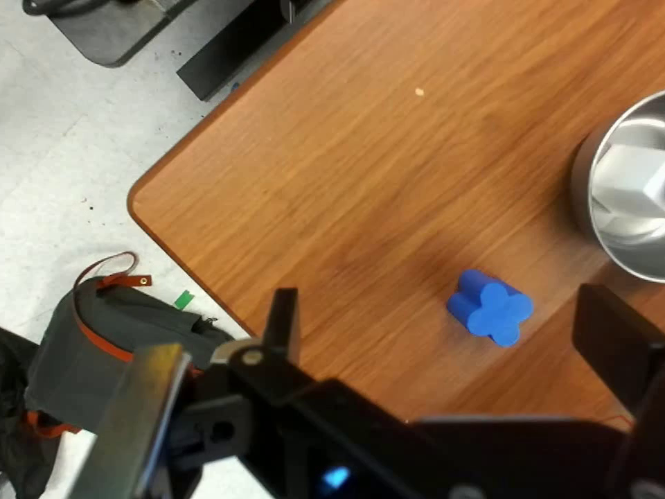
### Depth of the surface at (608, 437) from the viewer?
approximately 9.1 cm

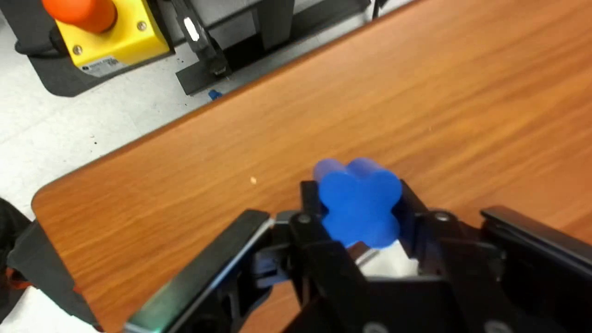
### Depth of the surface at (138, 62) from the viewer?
approximately 32.5 cm

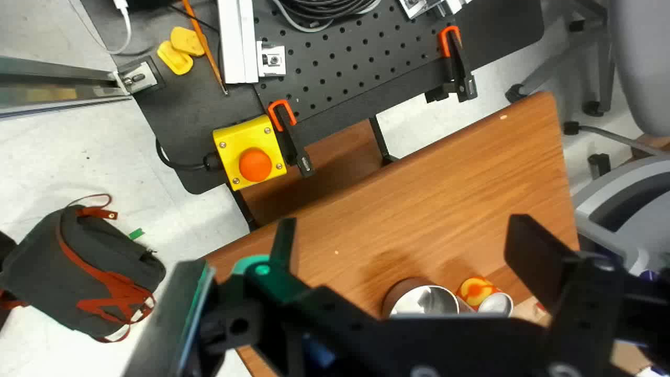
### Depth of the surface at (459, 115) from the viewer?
approximately 144.9 cm

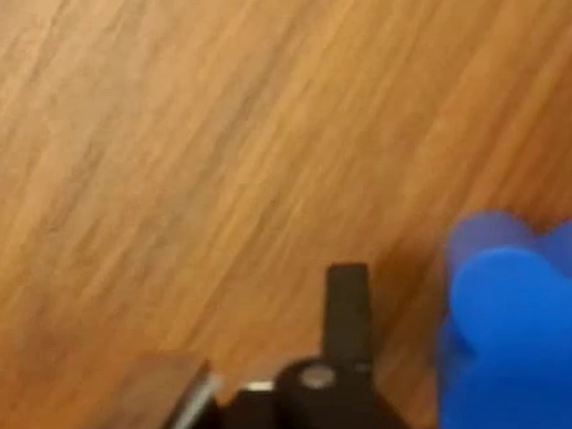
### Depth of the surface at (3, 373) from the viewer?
approximately 20.7 cm

